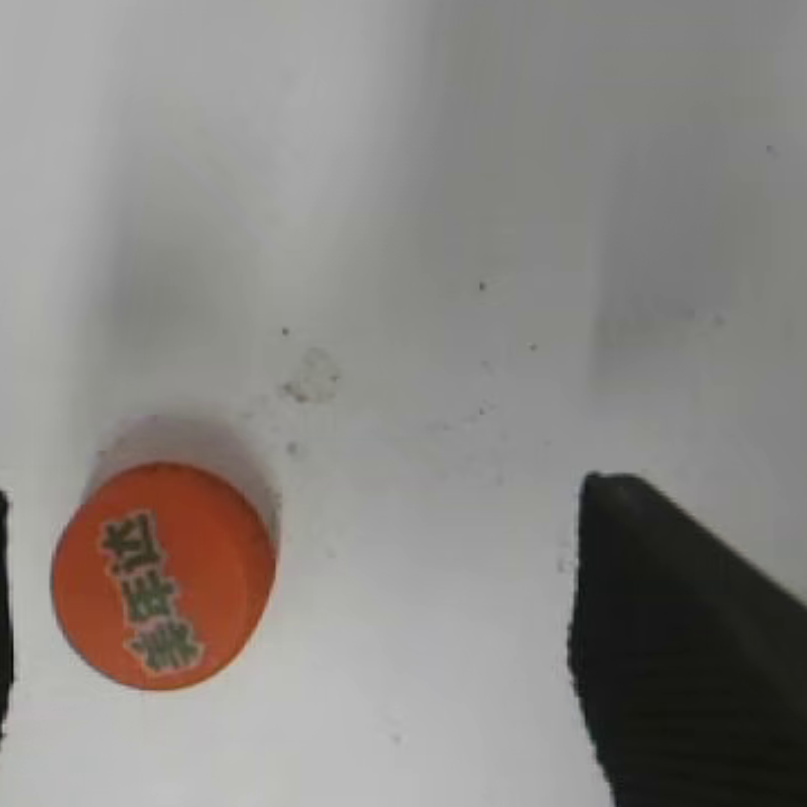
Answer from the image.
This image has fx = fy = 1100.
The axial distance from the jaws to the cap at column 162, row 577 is 2.5 cm.
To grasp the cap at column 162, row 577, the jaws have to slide left.
